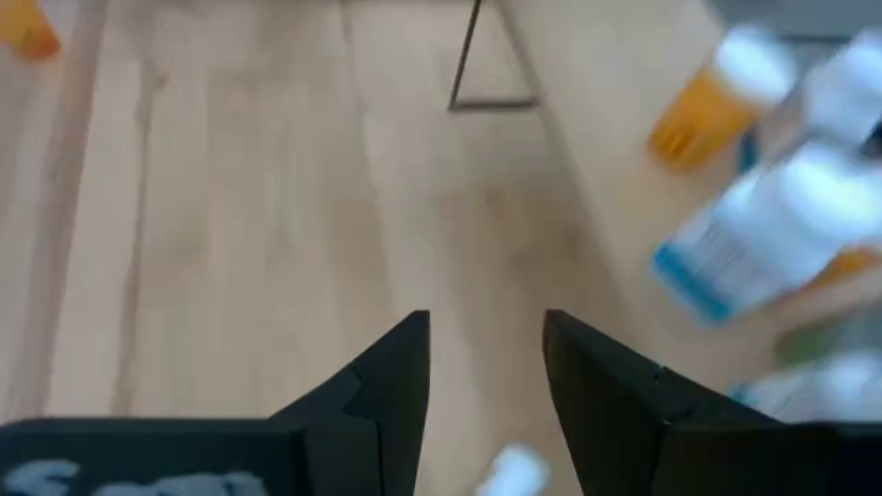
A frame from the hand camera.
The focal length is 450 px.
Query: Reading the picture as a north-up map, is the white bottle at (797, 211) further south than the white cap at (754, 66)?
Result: yes
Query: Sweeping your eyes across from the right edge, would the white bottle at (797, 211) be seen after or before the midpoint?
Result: before
